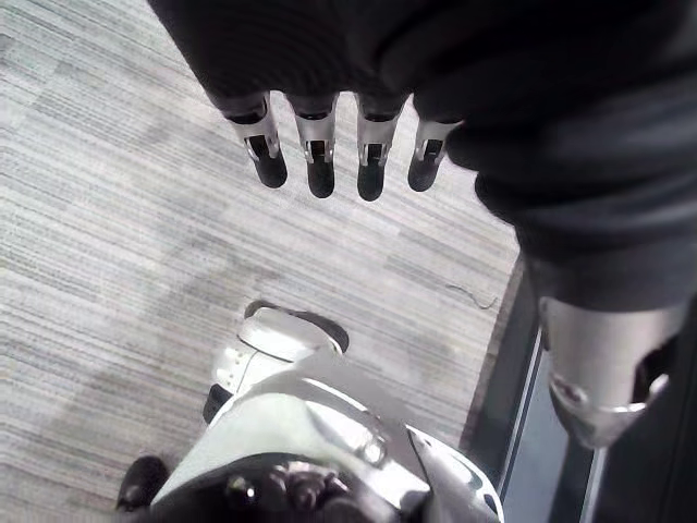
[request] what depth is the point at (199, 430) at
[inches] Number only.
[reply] 20.2
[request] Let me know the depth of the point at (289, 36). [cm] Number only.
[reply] 7.0
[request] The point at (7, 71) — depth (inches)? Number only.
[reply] 19.9
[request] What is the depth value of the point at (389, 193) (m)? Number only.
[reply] 0.625
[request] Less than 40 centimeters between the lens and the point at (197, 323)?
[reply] nope
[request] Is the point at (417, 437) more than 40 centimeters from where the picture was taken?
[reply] nope
